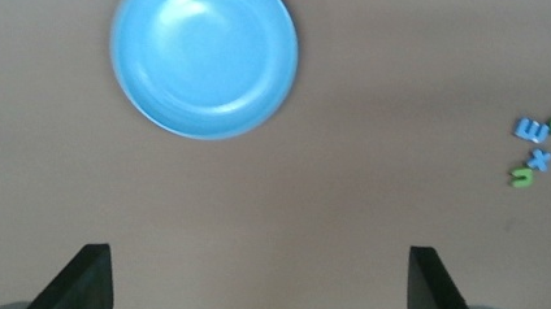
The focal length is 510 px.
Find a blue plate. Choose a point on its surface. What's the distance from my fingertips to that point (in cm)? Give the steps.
Where the fingertips would meet: at (259, 275), depth ≈ 16.4 cm
Blue plate: at (204, 47), depth ≈ 57.2 cm
Forward = object depth − fingertip depth = 57.2 − 16.4 = 40.8 cm
Right of the fingertips ≈ -8.8 cm
Down from the fingertips ≈ -10.5 cm
Total distance = √(forward² + right² + down²) = √(40.8² + (-8.8)² + (-10.5)²) = 43.0 cm
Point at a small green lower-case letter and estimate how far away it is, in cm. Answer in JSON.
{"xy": [523, 175], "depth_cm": 62.8}
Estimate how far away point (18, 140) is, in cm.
58.9
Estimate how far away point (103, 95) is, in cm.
58.3
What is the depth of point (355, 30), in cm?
58.3
